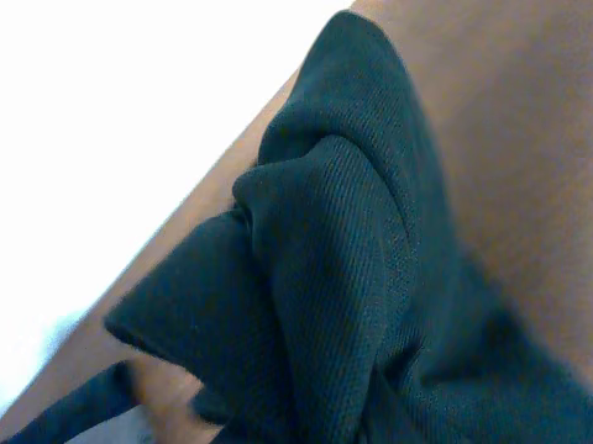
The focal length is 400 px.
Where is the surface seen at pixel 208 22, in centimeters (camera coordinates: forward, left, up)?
(30.0, 6.5, 14.7)

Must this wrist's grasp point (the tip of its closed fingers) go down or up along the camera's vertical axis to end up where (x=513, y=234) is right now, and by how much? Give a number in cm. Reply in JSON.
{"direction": "up", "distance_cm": 2.6}

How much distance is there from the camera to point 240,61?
0.337 metres

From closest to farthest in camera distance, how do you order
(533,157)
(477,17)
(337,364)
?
(337,364) → (533,157) → (477,17)

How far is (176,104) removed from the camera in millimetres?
334

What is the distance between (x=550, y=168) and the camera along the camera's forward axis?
0.786 ft

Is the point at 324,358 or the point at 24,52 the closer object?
the point at 324,358

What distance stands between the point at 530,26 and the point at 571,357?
21.4 cm

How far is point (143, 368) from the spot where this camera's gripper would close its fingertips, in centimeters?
36.1

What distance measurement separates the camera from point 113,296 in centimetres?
44.4

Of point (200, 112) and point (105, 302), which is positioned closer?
point (200, 112)

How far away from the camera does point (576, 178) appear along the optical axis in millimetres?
231

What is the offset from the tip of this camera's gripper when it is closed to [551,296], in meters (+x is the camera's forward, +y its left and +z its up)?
(0.134, -0.147, -0.011)

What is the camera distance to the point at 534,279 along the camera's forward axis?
0.774ft

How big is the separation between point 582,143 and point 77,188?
0.372 metres

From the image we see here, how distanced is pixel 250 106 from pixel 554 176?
0.258m

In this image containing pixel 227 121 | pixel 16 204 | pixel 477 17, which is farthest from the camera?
pixel 227 121

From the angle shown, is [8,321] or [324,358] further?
[8,321]

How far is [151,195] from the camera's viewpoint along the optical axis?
0.390m

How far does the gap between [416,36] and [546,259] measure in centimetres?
18.9

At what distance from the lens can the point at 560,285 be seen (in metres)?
0.228

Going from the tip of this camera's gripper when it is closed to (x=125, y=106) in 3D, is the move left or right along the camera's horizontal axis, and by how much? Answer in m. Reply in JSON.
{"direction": "left", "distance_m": 0.135}

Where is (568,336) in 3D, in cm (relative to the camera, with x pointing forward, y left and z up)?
(22.2, -15.9, -6.7)

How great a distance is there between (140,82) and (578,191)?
308mm

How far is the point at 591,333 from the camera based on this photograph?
0.216 m

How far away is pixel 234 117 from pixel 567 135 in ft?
0.883

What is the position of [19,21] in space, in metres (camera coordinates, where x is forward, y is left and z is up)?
(0.241, 0.159, 0.116)
